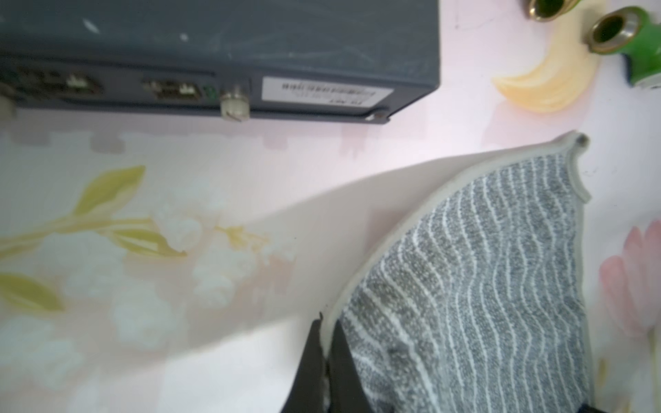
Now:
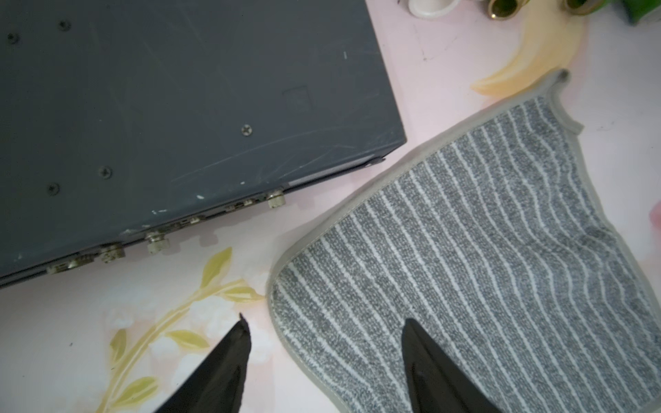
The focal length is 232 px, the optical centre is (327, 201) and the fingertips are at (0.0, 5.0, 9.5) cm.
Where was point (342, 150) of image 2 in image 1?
[355, 59]
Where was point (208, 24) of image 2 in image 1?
out of view
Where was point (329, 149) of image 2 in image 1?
[339, 50]
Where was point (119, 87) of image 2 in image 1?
out of view
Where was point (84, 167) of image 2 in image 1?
out of view
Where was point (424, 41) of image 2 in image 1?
[462, 7]
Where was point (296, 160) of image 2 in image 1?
[286, 43]
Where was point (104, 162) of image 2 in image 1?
out of view
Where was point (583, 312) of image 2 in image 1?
[542, 382]
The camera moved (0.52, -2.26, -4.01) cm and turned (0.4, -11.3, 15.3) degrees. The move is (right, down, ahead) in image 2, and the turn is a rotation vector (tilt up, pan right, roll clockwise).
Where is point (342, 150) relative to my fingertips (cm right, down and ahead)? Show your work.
In image 1: (355, 59)
Lens distortion: small
With the camera's turn undone = (355, 59) rotated by (-0.4, 11.3, -15.3) degrees = (362, 49)
Shift in y = 49 - 150 = -101 px
Pixels from centre = 49 - 201 = -152 px
Depth = (focal length * move down - pixels from centre * move ahead) / shift = (232 * (-2.26) - (-152) * (-4.01)) / (-101) = (-524.32 - 609.52) / (-101) = -1133.84 / (-101) = 11.2 cm
Right of the camera ~ 0.7 cm
Down from the camera ~ -2.3 cm
From the fingertips = (right, down, depth) - fingertips = (0.7, -2.3, 11.2) - (0.0, 5.0, 9.5) = (0.7, -7.3, 1.7) cm
Is that point where the fingertips would close? no
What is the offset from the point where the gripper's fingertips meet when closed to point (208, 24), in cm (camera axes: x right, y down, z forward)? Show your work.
In image 1: out of view, so can't triangulate
Estimated depth ~ 11.0 cm
Right of the camera ~ -5.6 cm
Down from the camera ~ -7.9 cm
From the fingertips = (right, down, depth) - fingertips = (-5.6, -7.9, 11.0) - (0.0, 5.0, 9.5) = (-5.6, -12.9, 1.5) cm
Is that point where the fingertips would close? no
